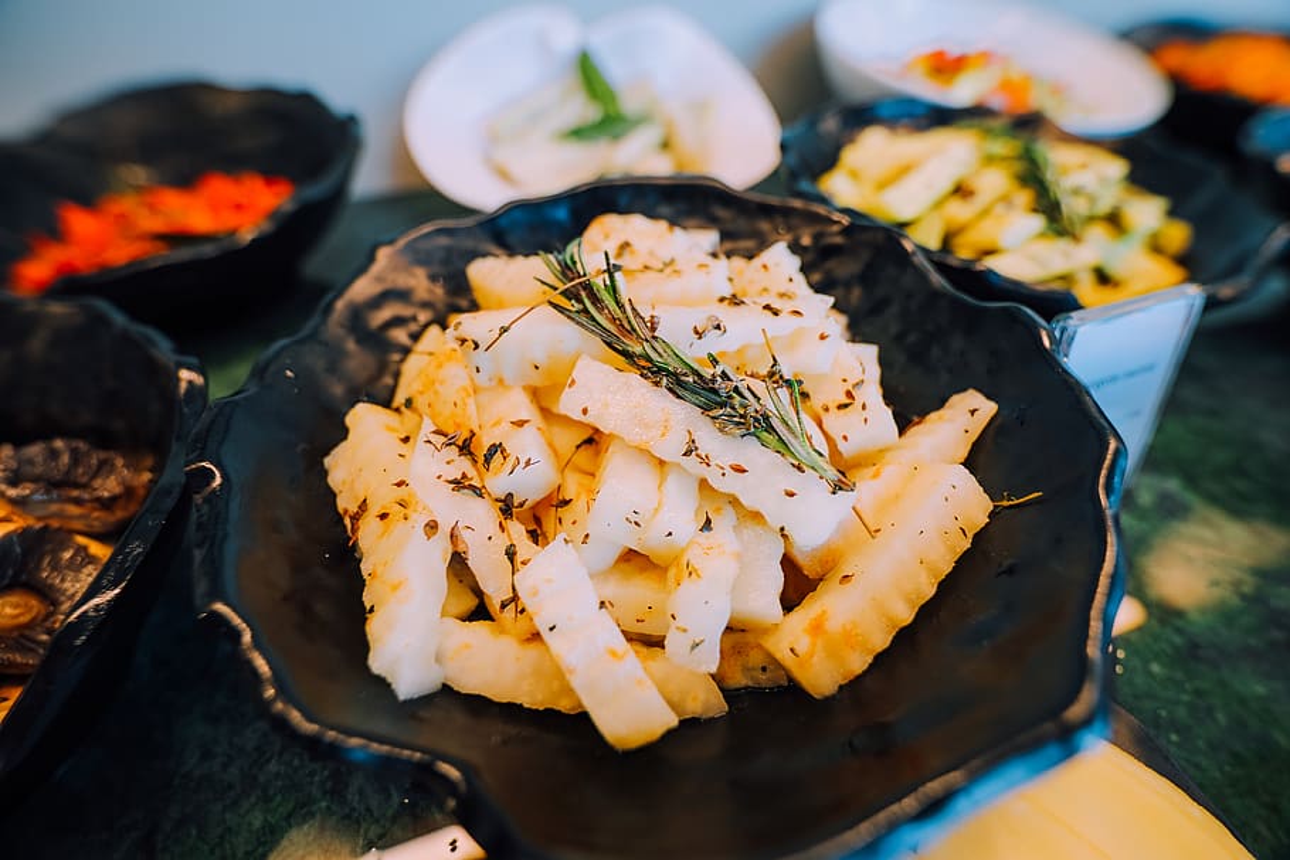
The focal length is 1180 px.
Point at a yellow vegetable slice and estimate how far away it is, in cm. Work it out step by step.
Pixel: (882, 583)
Endpoints: (794, 679), (973, 478)
Size in pixels = √((973 - 794)² + (679 - 478)²) = 269 px
True size ≈ 7.4 cm
Depth = focal length · true size / size in pixels = 1180 · 7.4 / 269 = 32.5 cm
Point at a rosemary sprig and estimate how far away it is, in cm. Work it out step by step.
Pixel: (682, 370)
Endpoints: (543, 259), (852, 486)
Size in pixels = √((852 - 543)² + (486 - 259)²) = 383 px
True size ≈ 11.0 cm
Depth = focal length · true size / size in pixels = 1180 · 11.0 / 383 = 33.9 cm
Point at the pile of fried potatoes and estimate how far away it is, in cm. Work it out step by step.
Pixel: (642, 498)
Endpoints: (342, 515), (977, 486)
Size in pixels = √((977 - 342)² + (515 - 486)²) = 636 px
True size ≈ 18.0 cm
Depth = focal length · true size / size in pixels = 1180 · 18.0 / 636 = 33.4 cm
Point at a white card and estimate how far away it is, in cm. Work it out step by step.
Pixel: (1131, 357)
Endpoints: (1126, 482), (1147, 295)
Size in pixels = √((1147 - 1126)² + (482 - 295)²) = 188 px
True size ≈ 6.5 cm
Depth = focal length · true size / size in pixels = 1180 · 6.5 / 188 = 40.8 cm
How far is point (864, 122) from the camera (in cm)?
57.4
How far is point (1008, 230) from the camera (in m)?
0.481
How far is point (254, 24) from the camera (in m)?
0.595
